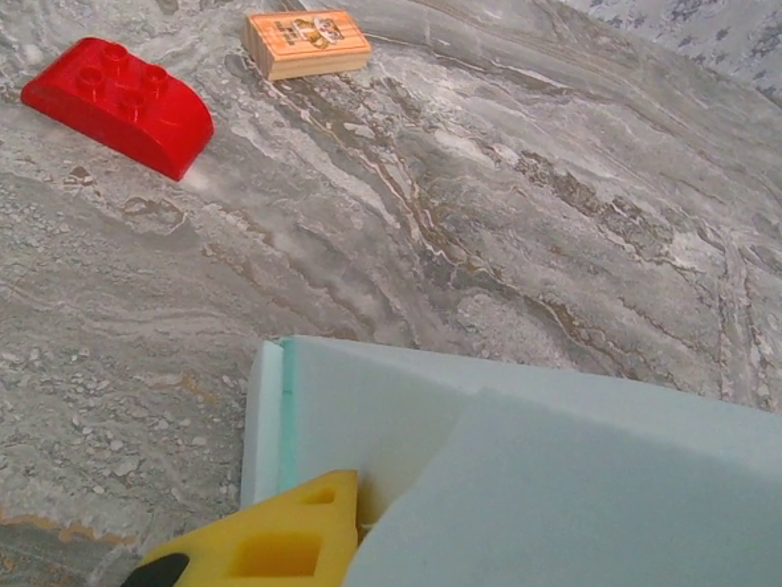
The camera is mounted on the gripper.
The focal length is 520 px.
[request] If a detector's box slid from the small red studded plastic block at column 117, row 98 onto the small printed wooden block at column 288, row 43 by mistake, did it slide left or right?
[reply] right
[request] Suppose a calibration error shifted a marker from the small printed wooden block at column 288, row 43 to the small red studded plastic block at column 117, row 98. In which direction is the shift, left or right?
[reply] left
